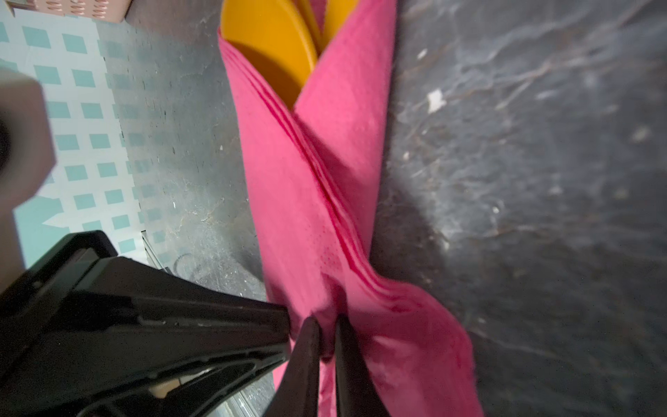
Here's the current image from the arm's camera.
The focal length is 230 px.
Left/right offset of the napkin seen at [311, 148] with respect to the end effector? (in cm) left by 0.4
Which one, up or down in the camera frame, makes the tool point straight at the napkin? up
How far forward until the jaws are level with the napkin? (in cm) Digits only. 0.6
